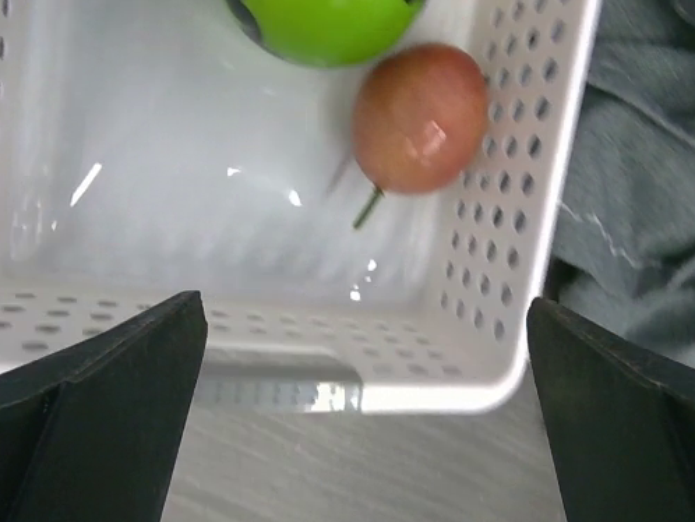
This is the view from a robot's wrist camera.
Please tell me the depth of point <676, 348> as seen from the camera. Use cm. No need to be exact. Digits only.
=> 29
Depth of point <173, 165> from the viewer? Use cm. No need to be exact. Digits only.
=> 24
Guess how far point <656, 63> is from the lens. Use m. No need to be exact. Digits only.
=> 0.27
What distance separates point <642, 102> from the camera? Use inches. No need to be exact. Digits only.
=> 10
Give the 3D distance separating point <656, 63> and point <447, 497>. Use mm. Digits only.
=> 262
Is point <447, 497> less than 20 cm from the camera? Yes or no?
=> No.
